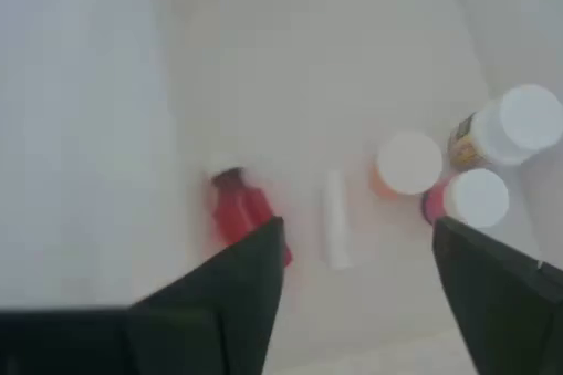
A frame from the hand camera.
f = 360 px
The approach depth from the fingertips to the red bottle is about 16.5 cm.
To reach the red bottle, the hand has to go left.
